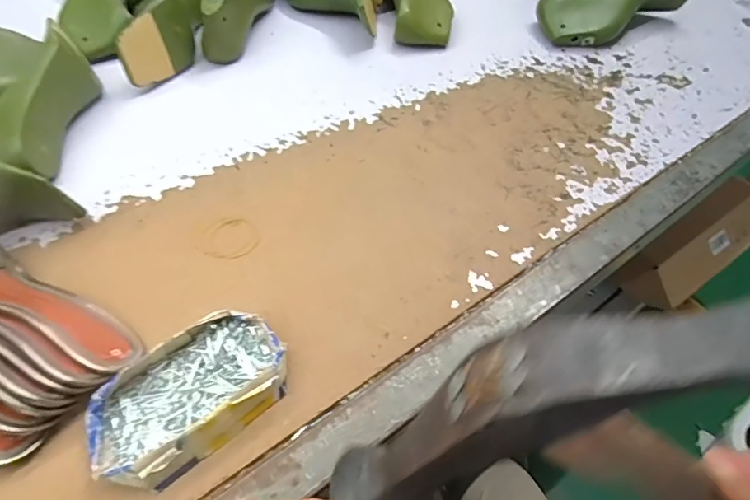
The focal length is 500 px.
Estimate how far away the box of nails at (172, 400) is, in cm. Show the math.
Edges: (90, 470), (277, 335)
Physical size: about 16.5 cm
Size in pixels = sqrt((277 - 90)^2 + (470 - 335)^2) = 231 px
Depth = focal length * physical size / size in pixels = 500 * 16.5 / 231 = 35.7 cm
